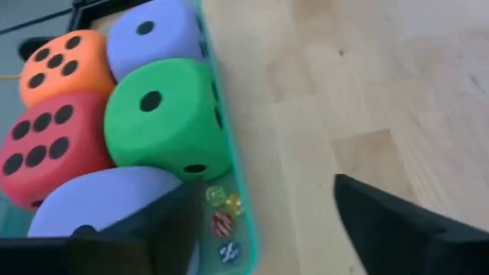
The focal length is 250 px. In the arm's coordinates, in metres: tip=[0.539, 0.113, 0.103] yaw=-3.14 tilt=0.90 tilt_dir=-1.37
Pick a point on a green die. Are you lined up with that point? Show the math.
Green die: pixel (163, 131)
Spot straight below the gripper: (289, 223)
Error right in the image ≈ -0.061 m
Error up in the image ≈ 0.039 m
Image right, in the arm's axes = (cos(yaw), sin(yaw)) = (cos(-3.14), sin(-3.14)) = (-1.000, -0.002)
Image up, in the arm's axes = (-sin(yaw), cos(yaw)) = (0.002, -1.000)
Move = error right × image right + error up × image up = -0.061 × (-1.000, -0.002) + 0.039 × (0.002, -1.000) = (0.061, -0.039) m
New position = tip + move = (0.539, 0.113) + (0.061, -0.039) = (0.600, 0.074) m
Length of the move = √(0.061² + (-0.039)²) = 0.072 m
Lined up (within 0.02 m)? 0.072 ≥ 0.02, so no
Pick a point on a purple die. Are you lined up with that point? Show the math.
Purple die: pixel (155, 33)
Spot straight below the gripper: (289, 223)
Error right in the image ≈ -0.079 m
Error up in the image ≈ 0.121 m
Image right, in the arm's axes = (cos(yaw), sin(yaw)) = (cos(-3.14), sin(-3.14)) = (-1.000, -0.002)
Image up, in the arm's axes = (-sin(yaw), cos(yaw)) = (0.002, -1.000)
Move = error right × image right + error up × image up = -0.079 × (-1.000, -0.002) + 0.121 × (0.002, -1.000) = (0.079, -0.121) m
New position = tip + move = (0.539, 0.113) + (0.079, -0.121) = (0.618, -0.008) m
Length of the move = √(0.079² + (-0.121)²) = 0.145 m
Lined up (within 0.02 m)? 0.145 ≥ 0.02, so no
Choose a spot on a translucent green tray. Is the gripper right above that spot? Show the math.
Translucent green tray: pixel (16, 218)
Spot straight below the gripper: (289, 223)
Error right in the image ≈ -0.252 m
Error up in the image ≈ 0.013 m
Image right, in the arm's axes = (cos(yaw), sin(yaw)) = (cos(-3.14), sin(-3.14)) = (-1.000, -0.002)
Image up, in the arm's axes = (-sin(yaw), cos(yaw)) = (0.002, -1.000)
Move = error right × image right + error up × image up = -0.252 × (-1.000, -0.002) + 0.013 × (0.002, -1.000) = (0.252, -0.012) m
New position = tip + move = (0.539, 0.113) + (0.252, -0.012) = (0.791, 0.101) m
Length of the move = √(0.252² + (-0.012)²) = 0.252 m
Lined up (within 0.02 m)? 0.252 ≥ 0.02, so no
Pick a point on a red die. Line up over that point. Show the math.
Red die: pixel (53, 152)
Spot straight below the gripper: (289, 223)
Error right in the image ≈ -0.139 m
Error up in the image ≈ 0.033 m
Image right, in the arm's axes = (cos(yaw), sin(yaw)) = (cos(-3.14), sin(-3.14)) = (-1.000, -0.002)
Image up, in the arm's axes = (-sin(yaw), cos(yaw)) = (0.002, -1.000)
Move = error right × image right + error up × image up = -0.139 × (-1.000, -0.002) + 0.033 × (0.002, -1.000) = (0.139, -0.033) m
New position = tip + move = (0.539, 0.113) + (0.139, -0.033) = (0.678, 0.080) m
Length of the move = √(0.139² + (-0.033)²) = 0.143 m
Lined up before the move (within 0.02 m)? 0.143 ≥ 0.02, so no
